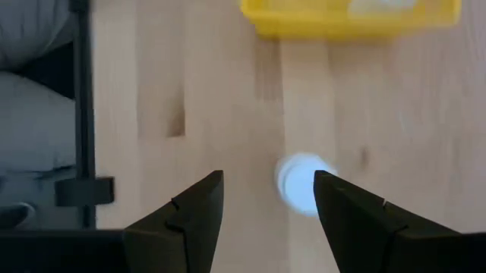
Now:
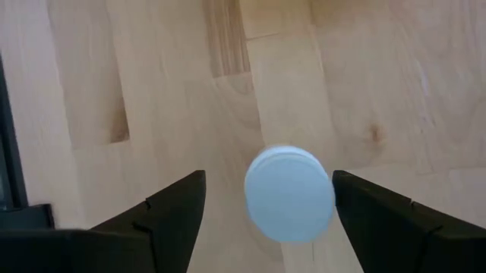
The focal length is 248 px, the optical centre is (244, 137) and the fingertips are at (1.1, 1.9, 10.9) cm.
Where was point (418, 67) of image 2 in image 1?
[401, 111]
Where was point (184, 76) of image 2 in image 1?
[233, 98]
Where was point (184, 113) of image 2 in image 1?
[230, 124]
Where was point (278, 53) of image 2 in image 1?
[304, 90]
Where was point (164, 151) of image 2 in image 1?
[211, 149]
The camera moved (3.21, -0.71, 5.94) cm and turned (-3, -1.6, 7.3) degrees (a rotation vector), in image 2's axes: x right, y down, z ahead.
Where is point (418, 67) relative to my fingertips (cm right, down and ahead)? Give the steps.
Match in image 1: (401, 111)
Lens distortion: small
With the camera's turn undone = (401, 111) rotated by (3, 1.6, -7.3) degrees = (407, 76)
Shift in x = 407 − 418 = -11 px
Pixels from centre = 407 − 244 = 163 px
Depth = (focal length × move right − pixels from centre × move ahead) ÷ shift = (248 × 3.21 − 163 × 5.94) ÷ (-11) = (796.08 − 968.22) ÷ (-11) = -172.14 ÷ (-11) = 15.6 cm
Right of the camera ≈ 11.1 cm
Down from the camera ≈ -4.5 cm
Offset = (right, down, depth) − fingertips = (11.1, -4.5, 15.6) − (1.1, 1.9, 10.9) = (10.0, -6.4, 4.7) cm
Is that point where the fingertips would close? no
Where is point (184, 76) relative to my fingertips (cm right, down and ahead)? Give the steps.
Match in image 1: (233, 98)
Lens distortion: small
With the camera's turn undone = (233, 98) rotated by (3, 1.6, -7.3) degrees = (234, 86)
Shift in x = 234 − 184 = 50 px
Pixels from centre = 234 − 244 = -10 px
Depth = (focal length × move right − pixels from centre × move ahead) ÷ shift = (248 × 3.21 − (-10) × 5.94) ÷ 50 = (796.08 − (-59.4)) ÷ 50 = 855.48 ÷ 50 = 17.1 cm
Right of the camera = (x − centre x) × depth ÷ focal length = (184 − 244) × 17.1 ÷ 248 = -4.1 cm
Down from the camera = (y − centre y) × depth ÷ focal length = (76 − 137) × 17.1 ÷ 248 = -4.2 cm
Offset = (right, down, depth) − fingertips = (-4.1, -4.2, 17.1) − (1.1, 1.9, 10.9) = (-5.2, -6.1, 6.2) cm
Is that point where the fingertips would close? no
